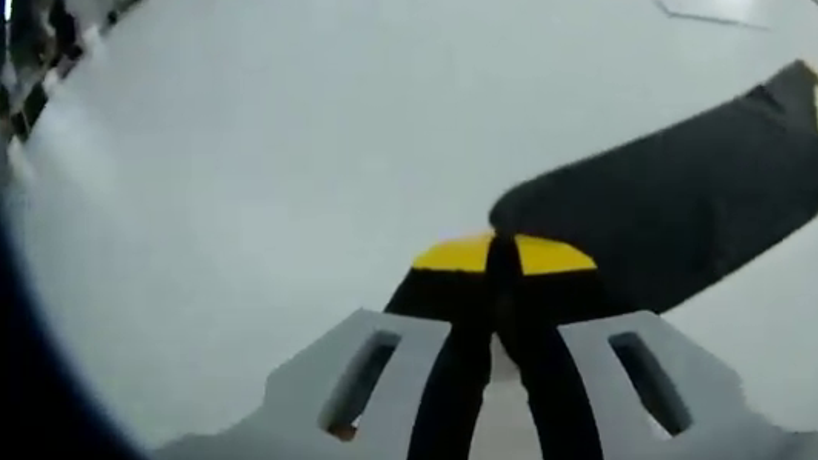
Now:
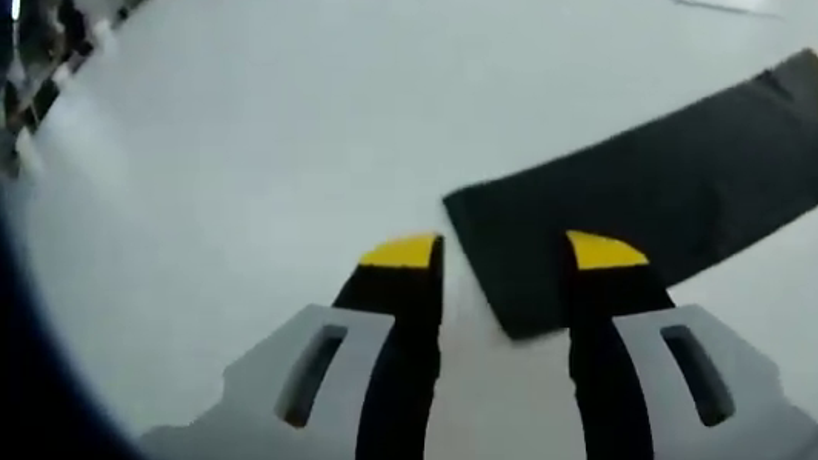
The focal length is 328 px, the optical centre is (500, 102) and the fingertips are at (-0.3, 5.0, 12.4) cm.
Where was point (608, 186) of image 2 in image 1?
[604, 203]
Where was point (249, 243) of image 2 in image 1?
[249, 255]
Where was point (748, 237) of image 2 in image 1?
[745, 255]
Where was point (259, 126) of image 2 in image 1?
[252, 138]
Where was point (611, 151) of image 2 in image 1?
[605, 165]
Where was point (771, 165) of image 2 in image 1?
[765, 180]
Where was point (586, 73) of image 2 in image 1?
[579, 87]
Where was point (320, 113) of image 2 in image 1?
[314, 125]
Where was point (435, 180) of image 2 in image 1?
[438, 192]
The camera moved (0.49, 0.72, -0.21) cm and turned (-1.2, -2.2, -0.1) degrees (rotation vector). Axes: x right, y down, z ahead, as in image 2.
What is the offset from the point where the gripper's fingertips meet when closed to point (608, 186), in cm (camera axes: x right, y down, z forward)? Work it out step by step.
Match in image 1: (604, 203)
Lens distortion: too large to triangulate
Depth ≈ 17.9 cm
Right of the camera ≈ 6.3 cm
Down from the camera ≈ 4.9 cm
From the fingertips = (right, down, depth) - fingertips = (6.3, 4.9, 17.9) - (-0.3, 5.0, 12.4) = (6.6, -0.1, 5.5) cm
Is that point where the fingertips would close? no
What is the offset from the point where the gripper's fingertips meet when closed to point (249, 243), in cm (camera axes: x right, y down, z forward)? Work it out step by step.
Match in image 1: (249, 255)
Lens distortion: too large to triangulate
Depth ≈ 14.6 cm
Right of the camera ≈ -15.7 cm
Down from the camera ≈ 8.8 cm
From the fingertips = (right, down, depth) - fingertips = (-15.7, 8.8, 14.6) - (-0.3, 5.0, 12.4) = (-15.4, 3.8, 2.2) cm
Is that point where the fingertips would close? no
